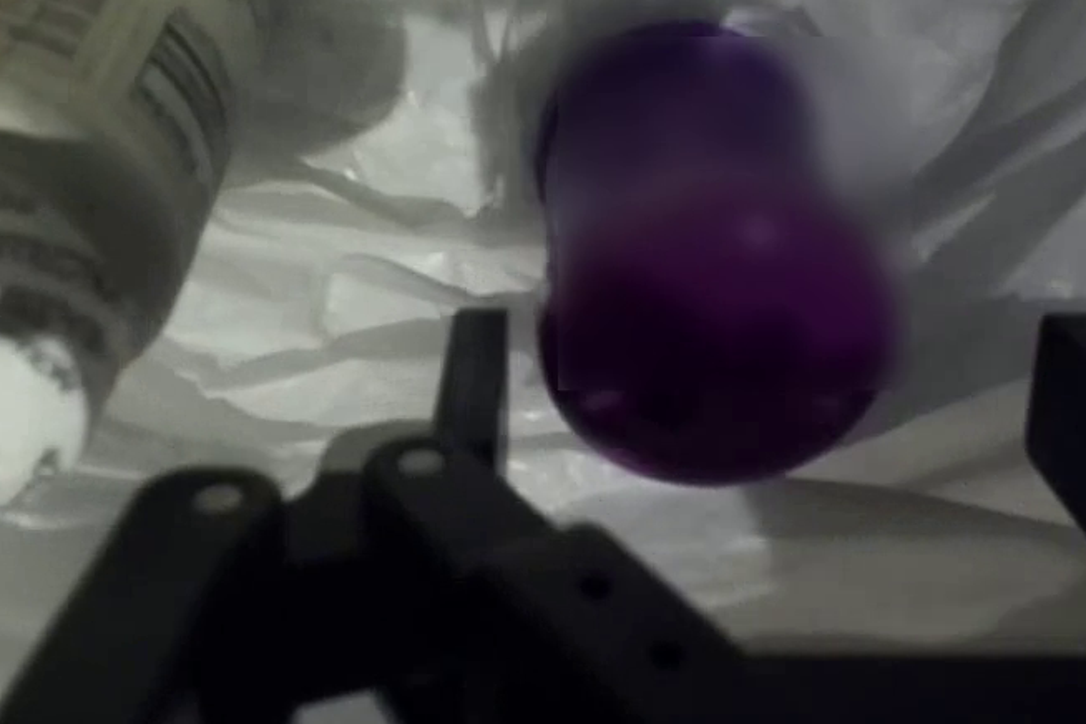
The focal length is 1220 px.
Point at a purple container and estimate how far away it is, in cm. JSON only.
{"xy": [719, 326], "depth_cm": 14.8}
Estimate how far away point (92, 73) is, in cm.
13.2
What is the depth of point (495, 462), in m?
0.13
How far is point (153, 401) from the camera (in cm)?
20.8
